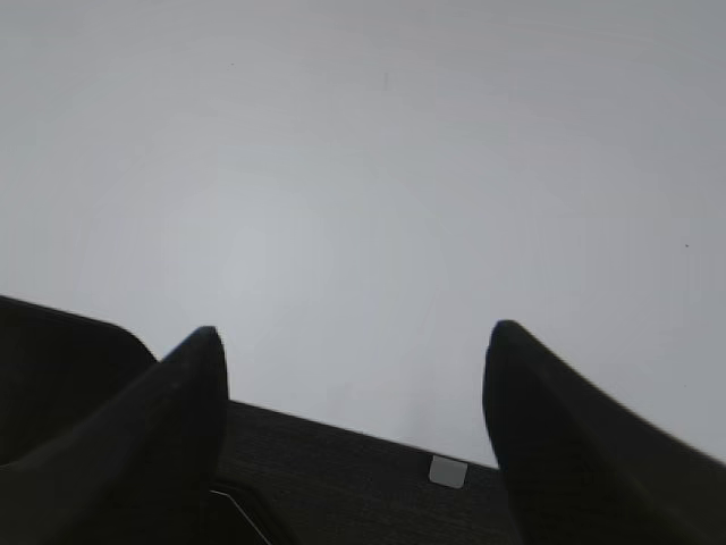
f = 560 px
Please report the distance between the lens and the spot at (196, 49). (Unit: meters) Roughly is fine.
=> About 0.39 meters.
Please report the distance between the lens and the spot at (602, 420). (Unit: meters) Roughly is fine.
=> About 0.08 meters.
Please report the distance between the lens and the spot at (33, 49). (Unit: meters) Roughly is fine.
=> About 0.39 meters.
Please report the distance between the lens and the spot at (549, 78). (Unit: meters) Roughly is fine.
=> About 0.39 meters.
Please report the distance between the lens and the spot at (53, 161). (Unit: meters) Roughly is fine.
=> About 0.35 meters.
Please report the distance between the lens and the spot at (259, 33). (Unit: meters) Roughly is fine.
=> About 0.40 meters.
